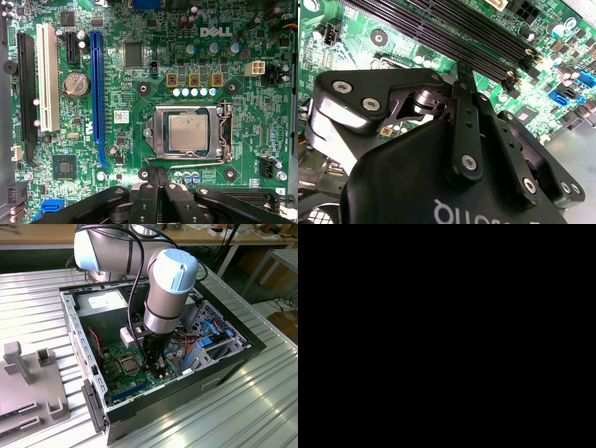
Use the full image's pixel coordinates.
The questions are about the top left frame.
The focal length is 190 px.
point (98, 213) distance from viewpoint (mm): 93
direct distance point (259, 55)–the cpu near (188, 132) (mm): 89
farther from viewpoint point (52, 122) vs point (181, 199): point (52, 122)
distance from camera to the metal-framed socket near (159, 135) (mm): 158
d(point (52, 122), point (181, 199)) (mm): 117
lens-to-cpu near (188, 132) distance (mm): 154
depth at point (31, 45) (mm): 157
